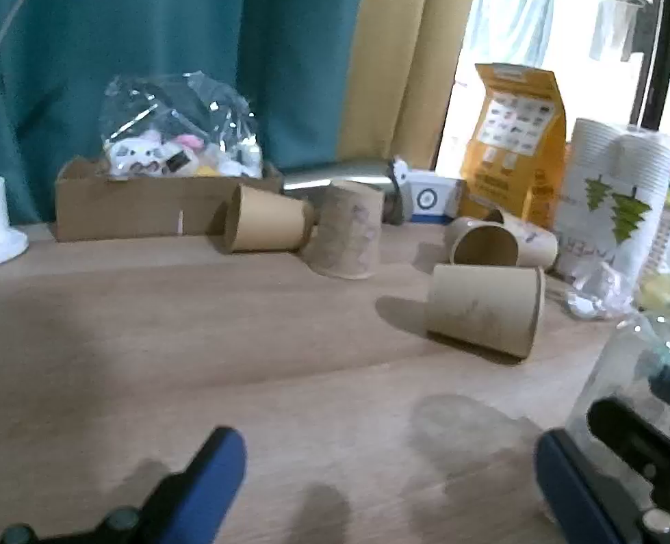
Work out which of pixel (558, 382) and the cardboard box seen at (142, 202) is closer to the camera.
pixel (558, 382)

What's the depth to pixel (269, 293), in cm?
35.2 cm

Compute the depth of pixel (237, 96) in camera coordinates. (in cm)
48.9 cm

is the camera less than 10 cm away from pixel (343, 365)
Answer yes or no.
no

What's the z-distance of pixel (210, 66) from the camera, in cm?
50.1 cm

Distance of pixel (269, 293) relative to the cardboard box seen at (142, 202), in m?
0.190 m

